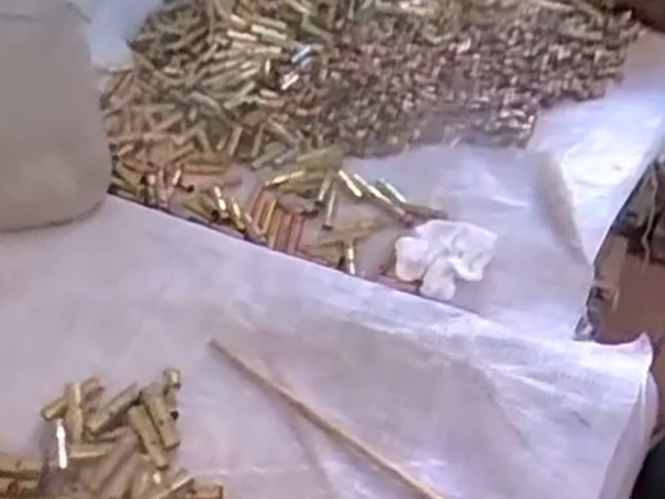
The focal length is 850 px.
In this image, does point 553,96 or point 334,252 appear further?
point 553,96

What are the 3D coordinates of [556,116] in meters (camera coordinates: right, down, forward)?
(0.216, -0.128, 0.828)

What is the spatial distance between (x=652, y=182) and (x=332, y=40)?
359mm

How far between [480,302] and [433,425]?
0.133 m

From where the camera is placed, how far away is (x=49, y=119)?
689mm

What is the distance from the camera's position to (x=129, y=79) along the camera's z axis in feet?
2.788

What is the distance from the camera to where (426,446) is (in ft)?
1.610

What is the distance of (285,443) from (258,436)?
0.018 meters

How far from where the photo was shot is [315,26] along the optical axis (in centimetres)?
95.4

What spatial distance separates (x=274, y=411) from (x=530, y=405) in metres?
0.152

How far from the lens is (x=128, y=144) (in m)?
0.782

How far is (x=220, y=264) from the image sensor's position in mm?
615

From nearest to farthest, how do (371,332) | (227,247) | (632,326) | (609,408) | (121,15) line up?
(609,408) → (371,332) → (227,247) → (121,15) → (632,326)

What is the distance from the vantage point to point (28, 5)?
24.92 inches

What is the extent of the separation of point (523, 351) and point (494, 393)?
1.43 inches

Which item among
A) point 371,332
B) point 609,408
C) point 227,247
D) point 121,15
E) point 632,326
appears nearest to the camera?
point 609,408

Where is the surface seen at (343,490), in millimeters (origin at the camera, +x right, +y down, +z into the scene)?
(6, 134, 473)

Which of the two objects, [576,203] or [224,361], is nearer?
[224,361]

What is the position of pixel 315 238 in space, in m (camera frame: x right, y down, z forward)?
(-0.013, -0.009, 0.684)

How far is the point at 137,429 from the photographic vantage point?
0.494m

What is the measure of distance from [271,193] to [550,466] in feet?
1.158

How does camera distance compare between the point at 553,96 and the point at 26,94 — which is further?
the point at 553,96

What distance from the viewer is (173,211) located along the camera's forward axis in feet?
2.330
